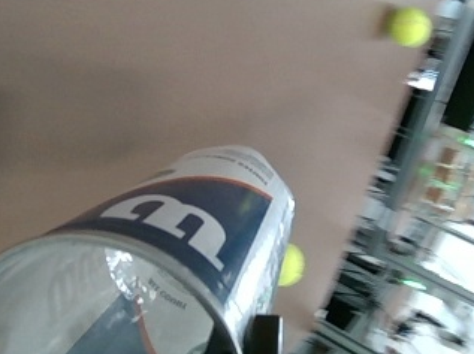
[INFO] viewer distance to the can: 0.189 meters
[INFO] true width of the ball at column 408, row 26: 0.071 meters
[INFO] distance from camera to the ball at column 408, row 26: 0.986 meters
